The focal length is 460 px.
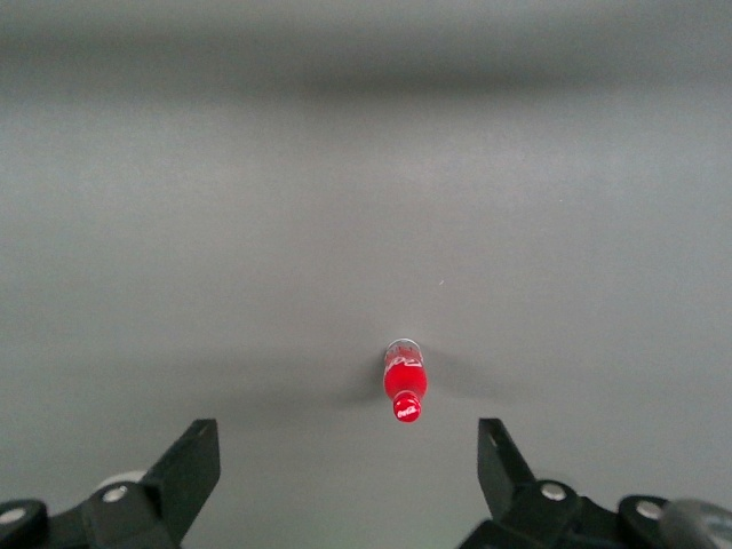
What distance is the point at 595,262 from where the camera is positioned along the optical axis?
61.2 cm

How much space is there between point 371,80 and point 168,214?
32.3cm

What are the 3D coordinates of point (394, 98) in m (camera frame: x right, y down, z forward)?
(0.027, -0.224, 0.590)

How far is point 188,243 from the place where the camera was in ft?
2.036

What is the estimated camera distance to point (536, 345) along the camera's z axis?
0.631 meters

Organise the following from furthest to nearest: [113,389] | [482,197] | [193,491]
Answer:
1. [113,389]
2. [482,197]
3. [193,491]

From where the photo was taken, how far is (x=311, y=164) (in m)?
0.603

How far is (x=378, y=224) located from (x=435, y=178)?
0.097 m

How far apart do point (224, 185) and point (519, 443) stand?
55.9 cm

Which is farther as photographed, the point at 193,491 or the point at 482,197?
the point at 482,197

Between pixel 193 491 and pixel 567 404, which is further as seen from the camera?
pixel 567 404

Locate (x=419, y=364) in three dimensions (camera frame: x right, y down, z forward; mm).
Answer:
(59, 119, 581)

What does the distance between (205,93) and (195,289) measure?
26.2cm

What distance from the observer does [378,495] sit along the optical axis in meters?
0.673

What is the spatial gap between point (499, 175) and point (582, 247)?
14.8 cm

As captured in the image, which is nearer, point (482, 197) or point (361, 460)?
point (482, 197)

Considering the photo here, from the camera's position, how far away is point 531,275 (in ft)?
2.023

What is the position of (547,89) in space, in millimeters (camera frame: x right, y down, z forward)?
(222, -232, 582)

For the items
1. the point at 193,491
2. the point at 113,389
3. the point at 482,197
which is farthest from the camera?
the point at 113,389

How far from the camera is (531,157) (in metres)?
0.594

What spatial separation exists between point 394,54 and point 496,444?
563mm

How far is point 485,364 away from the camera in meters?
0.637

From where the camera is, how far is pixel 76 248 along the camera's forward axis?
62.6cm
